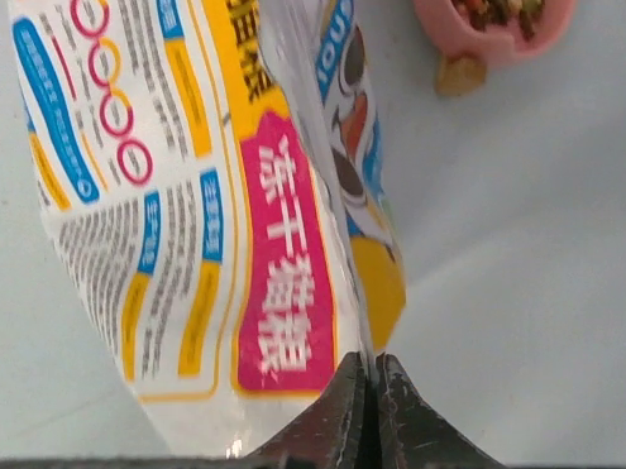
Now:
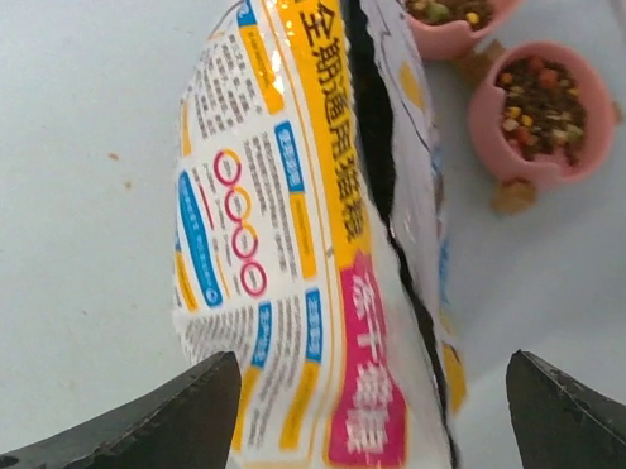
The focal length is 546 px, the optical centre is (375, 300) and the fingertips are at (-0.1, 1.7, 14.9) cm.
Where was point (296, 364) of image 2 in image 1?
[192, 267]
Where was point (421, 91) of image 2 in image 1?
out of view
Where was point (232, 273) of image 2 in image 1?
[106, 157]
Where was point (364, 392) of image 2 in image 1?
[277, 296]
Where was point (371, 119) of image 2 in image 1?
out of view
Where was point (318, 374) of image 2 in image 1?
[219, 278]
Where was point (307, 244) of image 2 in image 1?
[197, 110]
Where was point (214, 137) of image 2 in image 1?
out of view
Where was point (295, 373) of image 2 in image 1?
[191, 278]
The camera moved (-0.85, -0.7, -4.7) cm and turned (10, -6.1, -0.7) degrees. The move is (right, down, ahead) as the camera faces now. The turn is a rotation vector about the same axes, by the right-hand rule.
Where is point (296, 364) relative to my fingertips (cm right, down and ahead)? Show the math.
In image 1: (192, 267)
Lens distortion: small
With the camera's turn undone = (192, 267) rotated by (-10, 6.1, 0.7) degrees = (254, 360)
Parallax in x = 254 - 296 = -42 px
Pixels from centre = 254 - 375 = -121 px
Depth = (focal length · move right - pixels from centre · move ahead) / parallax = (546 · (-0.85) - (-121) · (-4.7)) / (-42) = (-464.1 - 568.7) / (-42) = -1032.8 / (-42) = 24.6 cm
Right of the camera = (x - centre x) · depth / focal length = (296 - 375) · 24.6 / 546 = -3.6 cm
Down from the camera = (y - centre y) · depth / focal length = (364 - 300) · 24.6 / 546 = 2.9 cm
From the fingertips = (right, down, depth) - fingertips = (-3.6, 2.9, 24.6) - (-0.1, 1.7, 14.9) = (-3.5, 1.2, 9.7) cm
Would the fingertips close on that exact spot? no
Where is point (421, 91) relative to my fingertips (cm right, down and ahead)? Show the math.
In image 1: out of view, so can't triangulate
Estimated depth ≈ 20.6 cm
Right of the camera = (x - centre x) · depth / focal length = (421 - 375) · 20.6 / 546 = 1.7 cm
Down from the camera = (y - centre y) · depth / focal length = (91 - 300) · 20.6 / 546 = -7.9 cm
From the fingertips = (right, down, depth) - fingertips = (1.7, -7.9, 20.6) - (-0.1, 1.7, 14.9) = (1.8, -9.6, 5.7) cm
Would the fingertips close on that exact spot? no
